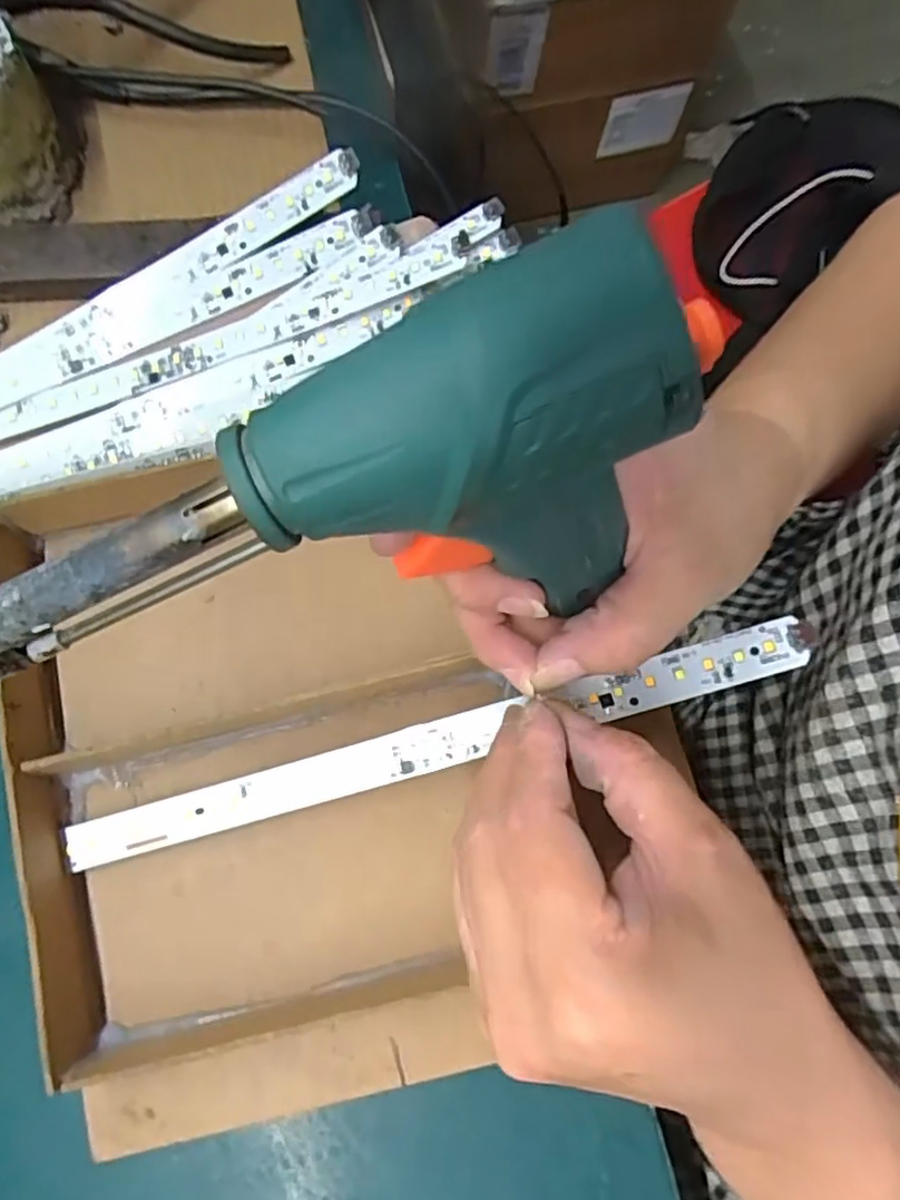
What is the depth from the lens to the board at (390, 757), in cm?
26.1
